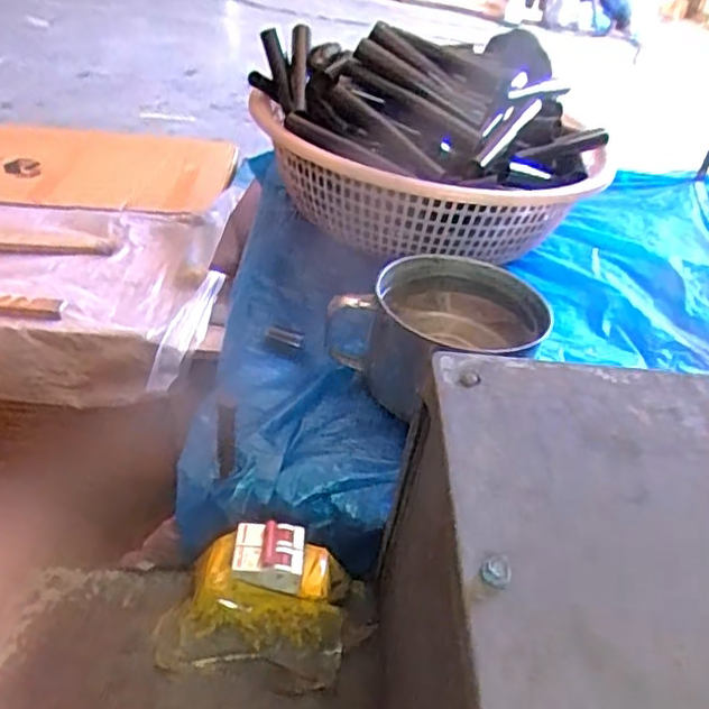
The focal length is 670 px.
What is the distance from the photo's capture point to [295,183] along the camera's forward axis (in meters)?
0.710

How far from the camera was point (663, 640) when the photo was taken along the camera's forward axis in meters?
0.239

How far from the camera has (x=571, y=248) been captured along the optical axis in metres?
0.804

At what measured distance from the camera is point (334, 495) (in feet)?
1.543

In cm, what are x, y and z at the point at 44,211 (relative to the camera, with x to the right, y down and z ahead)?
(-68.7, -31.7, 147.3)

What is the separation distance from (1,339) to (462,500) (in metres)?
1.101

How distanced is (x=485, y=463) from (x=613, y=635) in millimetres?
88

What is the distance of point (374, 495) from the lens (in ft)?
1.544

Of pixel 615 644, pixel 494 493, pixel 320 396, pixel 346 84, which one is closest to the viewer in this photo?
pixel 615 644

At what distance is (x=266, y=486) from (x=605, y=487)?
0.815 feet

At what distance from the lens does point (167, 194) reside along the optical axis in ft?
5.290

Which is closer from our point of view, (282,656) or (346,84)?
(282,656)

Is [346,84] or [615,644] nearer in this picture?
[615,644]

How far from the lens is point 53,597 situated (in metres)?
0.462

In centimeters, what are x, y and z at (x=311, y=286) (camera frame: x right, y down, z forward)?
(-4.4, -6.9, 68.1)

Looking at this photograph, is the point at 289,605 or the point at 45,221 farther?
the point at 45,221

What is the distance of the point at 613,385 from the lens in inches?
13.65

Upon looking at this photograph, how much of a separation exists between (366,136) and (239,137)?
2153 mm

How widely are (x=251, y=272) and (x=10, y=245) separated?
36.18 inches

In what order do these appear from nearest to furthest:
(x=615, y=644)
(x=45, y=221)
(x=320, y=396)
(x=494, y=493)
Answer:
1. (x=615, y=644)
2. (x=494, y=493)
3. (x=320, y=396)
4. (x=45, y=221)

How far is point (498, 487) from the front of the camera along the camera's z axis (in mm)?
288

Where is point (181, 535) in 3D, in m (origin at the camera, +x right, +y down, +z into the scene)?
(-0.122, 0.128, 0.468)

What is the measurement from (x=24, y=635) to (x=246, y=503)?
0.166m
